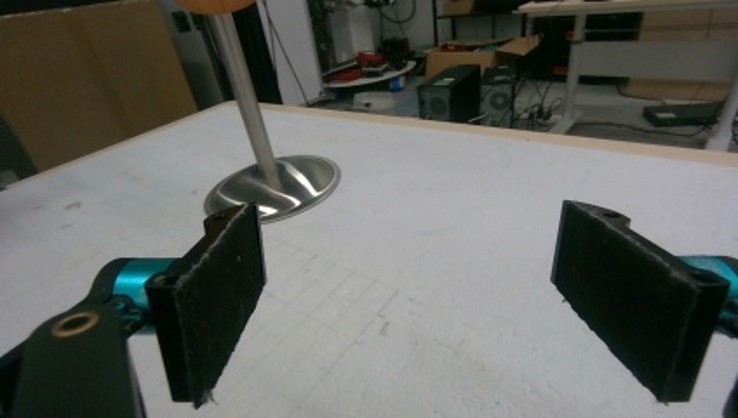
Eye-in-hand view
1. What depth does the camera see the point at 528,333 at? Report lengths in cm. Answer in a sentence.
The camera is 21.1cm from the point at 528,333.
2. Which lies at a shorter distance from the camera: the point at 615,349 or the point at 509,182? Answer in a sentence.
The point at 615,349 is nearer the lens.
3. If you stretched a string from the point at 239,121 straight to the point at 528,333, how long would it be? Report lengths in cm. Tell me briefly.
Around 58.4cm.
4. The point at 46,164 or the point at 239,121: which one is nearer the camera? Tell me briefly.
The point at 239,121, I think.
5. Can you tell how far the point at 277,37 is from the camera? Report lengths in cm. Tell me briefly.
245.6cm from the camera.
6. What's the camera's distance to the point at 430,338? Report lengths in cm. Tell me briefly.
21.8cm, roughly.
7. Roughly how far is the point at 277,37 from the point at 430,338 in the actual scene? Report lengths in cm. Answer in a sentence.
I get 261.6cm.
